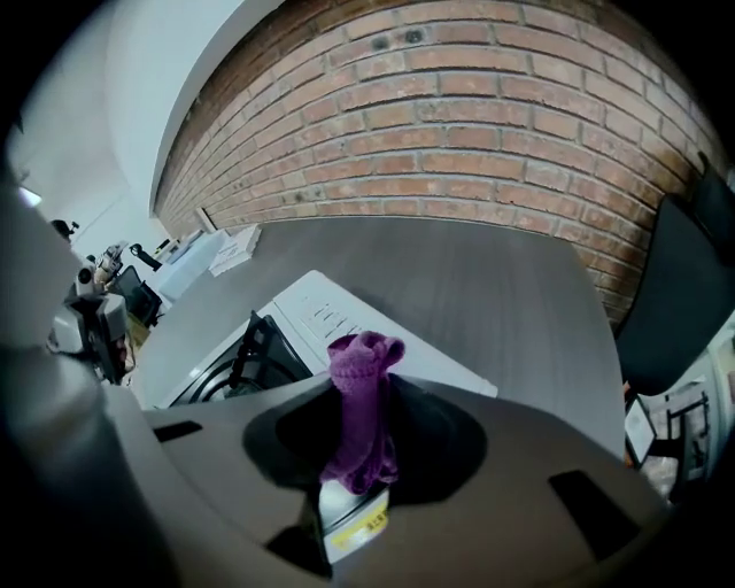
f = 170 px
How much is the distance from the spot at 435,225 to the spot at 370,291, in centimetres?
about 26.6 centimetres

Report the depth value at the purple cloth near 360,385. [centimetres]
about 8.4 centimetres

What's the distance from my viewpoint to the spot at 485,190, in centimetres?
about 32.9 centimetres

